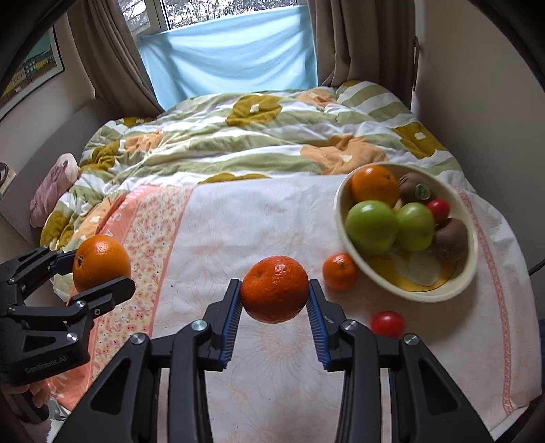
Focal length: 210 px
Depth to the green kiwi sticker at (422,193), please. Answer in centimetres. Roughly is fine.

The green kiwi sticker at (422,193) sits about 20 centimetres away.

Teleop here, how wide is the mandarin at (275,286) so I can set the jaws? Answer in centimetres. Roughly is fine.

I'd estimate 3 centimetres.

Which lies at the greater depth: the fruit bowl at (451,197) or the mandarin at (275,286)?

The fruit bowl is further.

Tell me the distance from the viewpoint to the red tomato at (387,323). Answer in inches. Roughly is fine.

The camera is 6 inches from the red tomato at (387,323).

